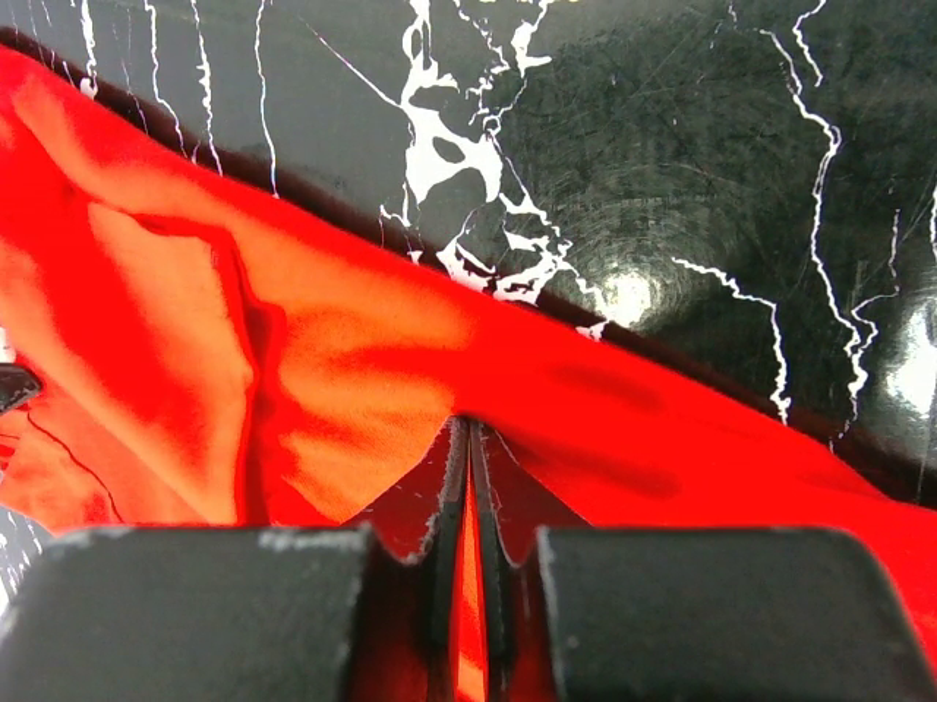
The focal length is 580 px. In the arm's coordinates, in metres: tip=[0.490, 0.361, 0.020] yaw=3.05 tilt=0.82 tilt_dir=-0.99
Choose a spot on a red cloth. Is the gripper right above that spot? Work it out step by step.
Red cloth: at (249, 366)
Spot straight below the gripper: (475, 427)
Error right in the picture ≈ -0.073 m
Error up in the picture ≈ 0.010 m
Picture right, in the arm's axes = (cos(yaw), sin(yaw)) = (cos(3.05), sin(3.05)) = (-0.996, 0.091)
Picture up, in the arm's axes = (-sin(yaw), cos(yaw)) = (-0.091, -0.996)
Move = error right · picture right + error up · picture up = -0.073 · (-0.996, 0.091) + 0.010 · (-0.091, -0.996) = (0.072, -0.017) m
Goal = tip + move = (0.490, 0.361) + (0.072, -0.017) = (0.562, 0.344) m
Length of the move = √(0.072² + (-0.017)²) = 0.074 m
Lined up (within 0.02 m)? 0.074 ≥ 0.02, so no
